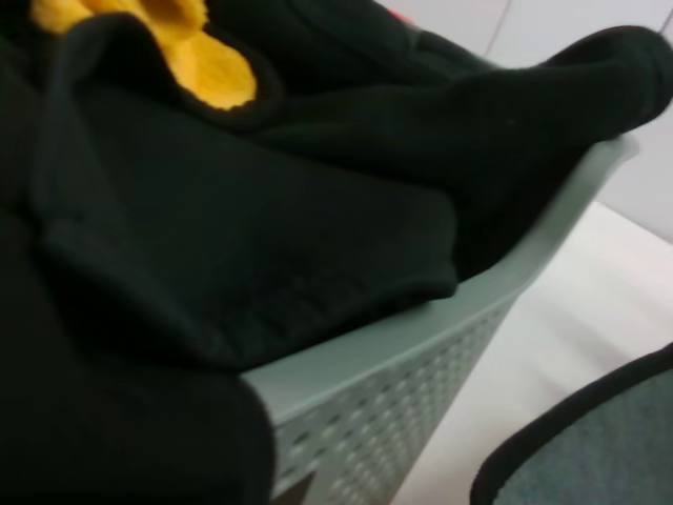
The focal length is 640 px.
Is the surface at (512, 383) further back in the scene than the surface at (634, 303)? No
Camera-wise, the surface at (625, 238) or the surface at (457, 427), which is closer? surface at (457, 427)
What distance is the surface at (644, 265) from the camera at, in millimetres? 754
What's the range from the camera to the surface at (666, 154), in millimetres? 844
